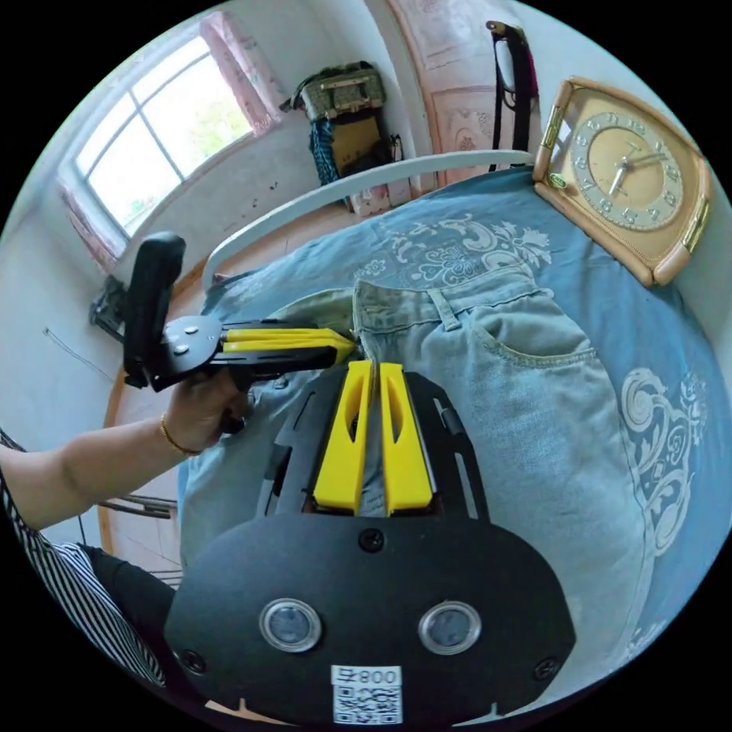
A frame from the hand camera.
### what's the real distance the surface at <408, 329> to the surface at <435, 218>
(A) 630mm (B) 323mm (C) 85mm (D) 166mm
B

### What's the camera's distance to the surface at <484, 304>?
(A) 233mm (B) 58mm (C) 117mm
A

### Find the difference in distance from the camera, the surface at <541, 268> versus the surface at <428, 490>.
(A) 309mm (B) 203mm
B

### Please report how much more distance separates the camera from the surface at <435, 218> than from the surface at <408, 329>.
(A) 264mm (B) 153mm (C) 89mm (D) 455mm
B

